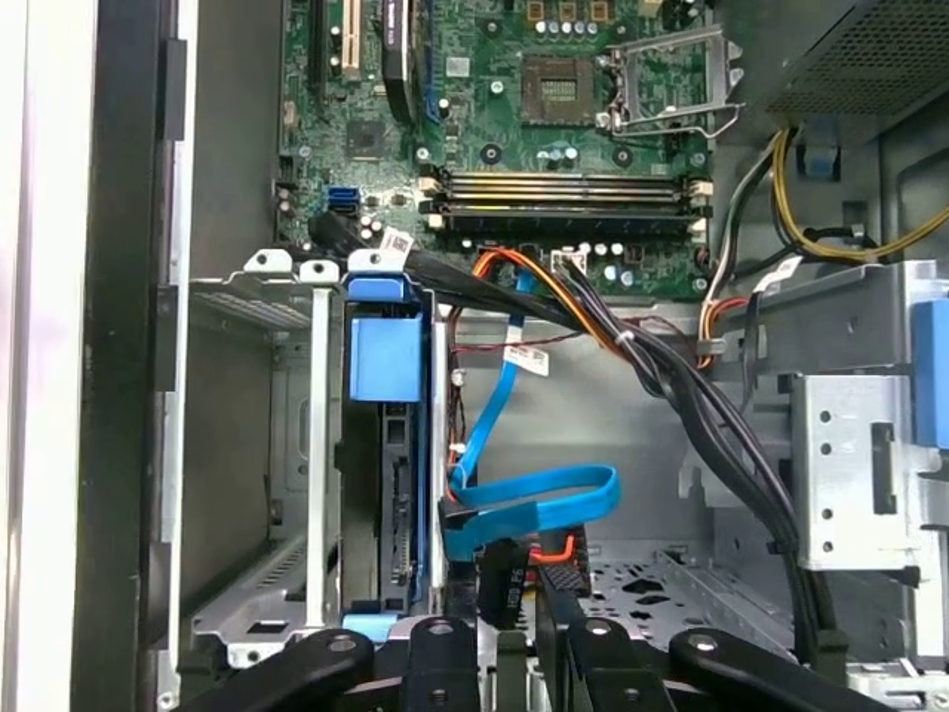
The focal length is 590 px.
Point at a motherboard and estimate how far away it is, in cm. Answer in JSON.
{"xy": [539, 126], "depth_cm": 33.3}
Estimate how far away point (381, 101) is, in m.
0.334
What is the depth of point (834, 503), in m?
0.181
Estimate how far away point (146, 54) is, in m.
0.172
